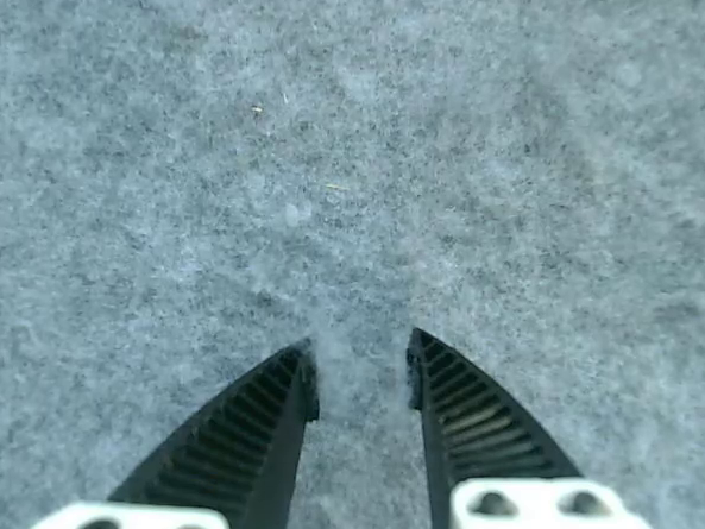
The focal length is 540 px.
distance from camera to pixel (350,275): 5.2 in
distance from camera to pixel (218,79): 5.3 in
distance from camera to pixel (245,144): 5.3 in
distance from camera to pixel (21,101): 5.4 in
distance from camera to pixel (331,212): 5.2 in
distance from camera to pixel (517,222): 5.2 in
